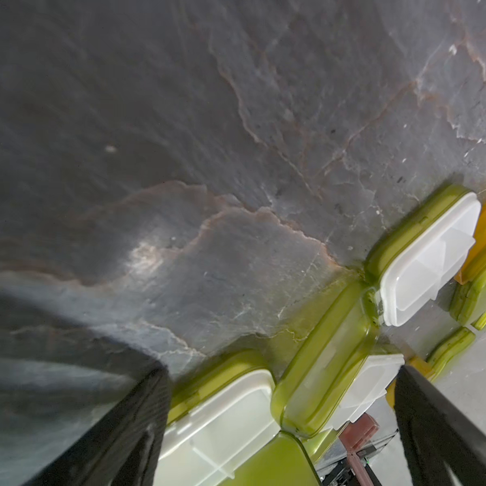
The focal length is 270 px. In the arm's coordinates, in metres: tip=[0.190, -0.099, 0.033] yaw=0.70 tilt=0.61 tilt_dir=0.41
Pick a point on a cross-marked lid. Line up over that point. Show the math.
Cross-marked lid: at (420, 257)
Where the gripper would land: (249, 334)
Gap right in the picture ≈ 0.080 m
Gap up in the picture ≈ 0.015 m
Picture right, in the arm's axes = (cos(yaw), sin(yaw)) = (cos(0.70), sin(0.70)) = (0.765, 0.644)
Picture up, in the arm's axes = (-sin(yaw), cos(yaw)) = (-0.644, 0.765)
Move = gap right × picture right + gap up × picture up = 0.080 × (0.765, 0.644) + 0.015 × (-0.644, 0.765) = (0.052, 0.063) m
Target = tip + move = (0.190, -0.099) + (0.052, 0.063) = (0.242, -0.036) m
Distance to move = √(0.052² + 0.063²) = 0.082 m
Lined up to begin with (within 0.02 m)? 0.082 ≥ 0.02, so no
